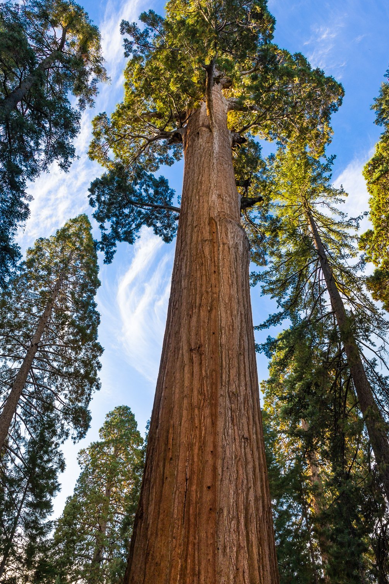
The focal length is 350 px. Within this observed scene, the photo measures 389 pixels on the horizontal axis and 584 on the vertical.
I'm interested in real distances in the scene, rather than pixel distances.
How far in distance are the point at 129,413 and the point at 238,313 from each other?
683 inches

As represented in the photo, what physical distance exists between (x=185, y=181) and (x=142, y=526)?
3.18 meters

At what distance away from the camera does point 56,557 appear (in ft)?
40.8

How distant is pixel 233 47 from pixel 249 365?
7335mm

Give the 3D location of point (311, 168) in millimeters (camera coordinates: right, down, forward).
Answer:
(3349, -3540, 9835)

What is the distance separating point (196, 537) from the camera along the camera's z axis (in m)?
1.39

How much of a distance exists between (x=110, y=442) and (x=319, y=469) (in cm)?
984

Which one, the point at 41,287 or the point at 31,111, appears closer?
the point at 31,111

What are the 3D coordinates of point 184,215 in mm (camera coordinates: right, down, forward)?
(-95, -721, 3271)

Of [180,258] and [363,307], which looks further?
[363,307]

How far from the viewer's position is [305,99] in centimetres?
775

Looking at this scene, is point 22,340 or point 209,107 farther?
point 22,340

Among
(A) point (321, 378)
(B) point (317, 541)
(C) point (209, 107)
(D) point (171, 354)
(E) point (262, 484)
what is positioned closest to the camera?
(E) point (262, 484)

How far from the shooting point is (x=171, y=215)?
8.48 m

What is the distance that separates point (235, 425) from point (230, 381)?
0.25 metres

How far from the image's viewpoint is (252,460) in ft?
5.64

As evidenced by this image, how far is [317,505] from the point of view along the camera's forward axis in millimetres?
10662

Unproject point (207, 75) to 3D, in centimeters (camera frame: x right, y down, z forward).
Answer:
(19, -300, 483)

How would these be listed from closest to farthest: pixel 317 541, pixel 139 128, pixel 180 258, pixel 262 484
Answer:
pixel 262 484 → pixel 180 258 → pixel 139 128 → pixel 317 541

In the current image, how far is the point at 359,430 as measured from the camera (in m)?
5.66

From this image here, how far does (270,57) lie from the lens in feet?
22.9

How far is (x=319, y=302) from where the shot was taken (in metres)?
8.66

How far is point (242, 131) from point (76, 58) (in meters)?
7.94
